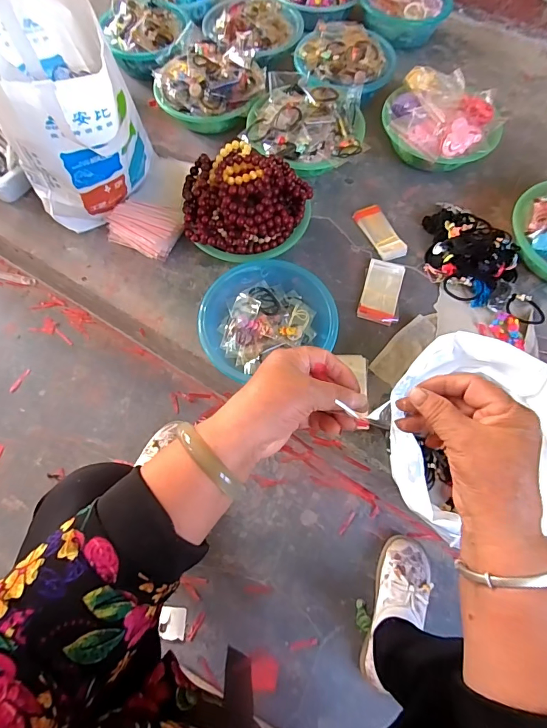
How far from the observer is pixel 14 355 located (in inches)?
34.78

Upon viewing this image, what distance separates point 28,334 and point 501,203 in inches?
43.23

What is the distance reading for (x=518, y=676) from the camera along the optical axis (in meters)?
0.246

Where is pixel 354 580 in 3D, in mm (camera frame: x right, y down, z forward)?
(151, 405, 744)

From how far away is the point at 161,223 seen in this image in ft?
2.375

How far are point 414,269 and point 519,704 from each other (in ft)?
2.180

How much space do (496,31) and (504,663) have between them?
1.413 m

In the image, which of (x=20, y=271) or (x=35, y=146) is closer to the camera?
(x=35, y=146)

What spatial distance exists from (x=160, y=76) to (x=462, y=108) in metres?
0.635

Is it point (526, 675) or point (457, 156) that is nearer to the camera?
point (526, 675)

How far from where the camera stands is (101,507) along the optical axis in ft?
0.920

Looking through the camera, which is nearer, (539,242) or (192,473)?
(192,473)

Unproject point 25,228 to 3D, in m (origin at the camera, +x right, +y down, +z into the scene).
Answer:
(-0.520, -0.283, 0.791)

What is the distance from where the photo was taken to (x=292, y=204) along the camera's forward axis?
0.718m

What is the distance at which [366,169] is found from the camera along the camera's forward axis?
2.790 ft

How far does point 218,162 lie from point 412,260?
1.351 ft

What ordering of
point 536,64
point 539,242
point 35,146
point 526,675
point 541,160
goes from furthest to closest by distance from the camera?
point 536,64, point 541,160, point 539,242, point 35,146, point 526,675

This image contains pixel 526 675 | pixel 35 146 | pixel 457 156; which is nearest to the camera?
pixel 526 675

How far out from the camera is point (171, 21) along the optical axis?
0.912 m

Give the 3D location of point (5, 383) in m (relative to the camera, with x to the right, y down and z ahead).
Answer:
(-0.602, 0.043, 0.856)

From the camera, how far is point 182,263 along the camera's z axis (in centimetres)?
76.2

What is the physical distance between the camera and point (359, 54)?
32.33 inches

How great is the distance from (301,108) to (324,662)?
104.4 cm
